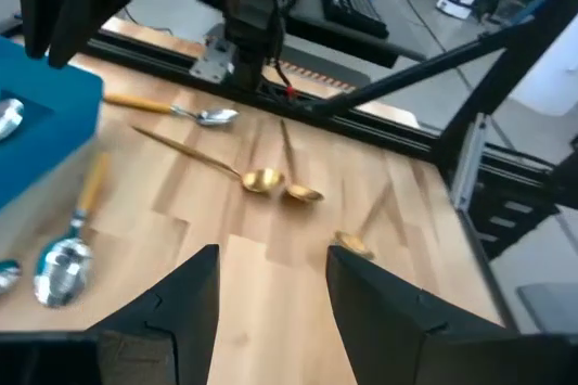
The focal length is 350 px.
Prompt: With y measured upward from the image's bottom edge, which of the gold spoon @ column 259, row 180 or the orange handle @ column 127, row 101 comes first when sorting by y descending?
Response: the orange handle

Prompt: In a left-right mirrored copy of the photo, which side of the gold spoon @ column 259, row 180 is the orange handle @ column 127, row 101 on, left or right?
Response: right

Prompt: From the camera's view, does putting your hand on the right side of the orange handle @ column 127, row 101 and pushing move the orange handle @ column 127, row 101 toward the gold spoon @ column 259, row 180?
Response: no

